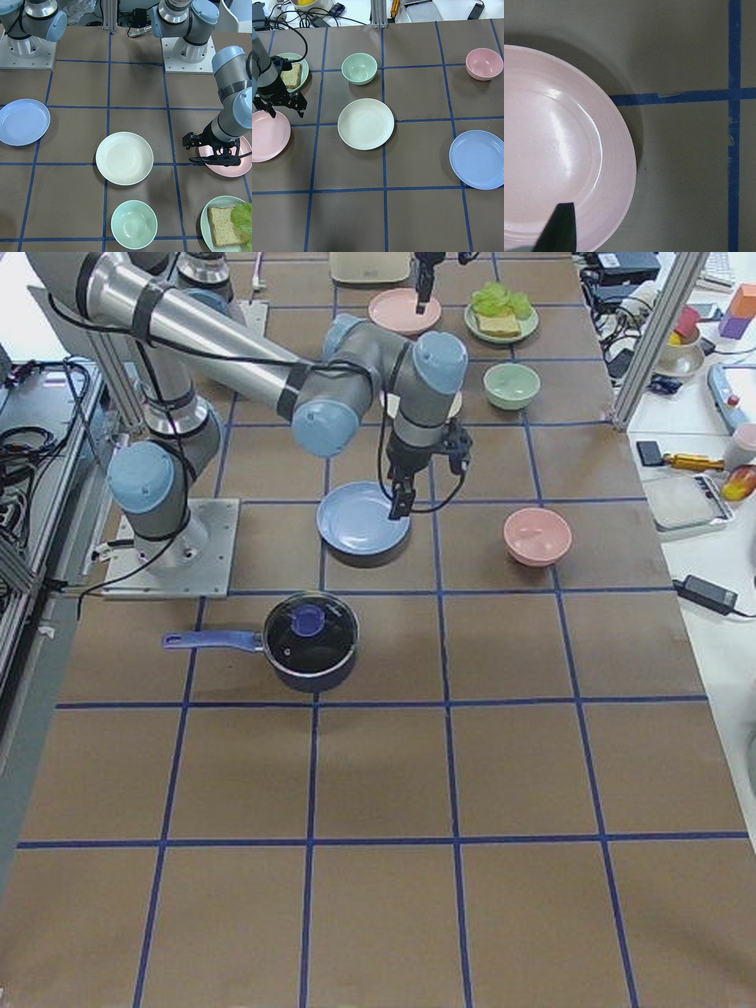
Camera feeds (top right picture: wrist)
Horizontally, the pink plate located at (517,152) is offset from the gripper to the left.
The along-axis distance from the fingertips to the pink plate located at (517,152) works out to 12 centimetres.
